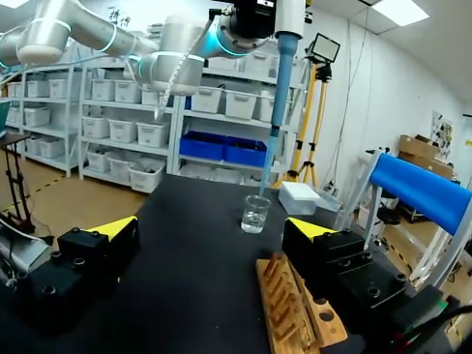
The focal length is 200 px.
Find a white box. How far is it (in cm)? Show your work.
Pixel: (205, 101)
Edges: (191, 97), (218, 101)
Size in the image = sqrt((218 - 191)**2 + (101 - 97)**2) = 27 px
Physical size ~ 24.5 cm
Depth = focal length * physical size / size in the image = 200 * 24.5 / 27 = 181.5 cm
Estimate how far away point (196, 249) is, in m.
0.401
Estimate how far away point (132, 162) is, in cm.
203.3
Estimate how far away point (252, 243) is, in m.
0.442
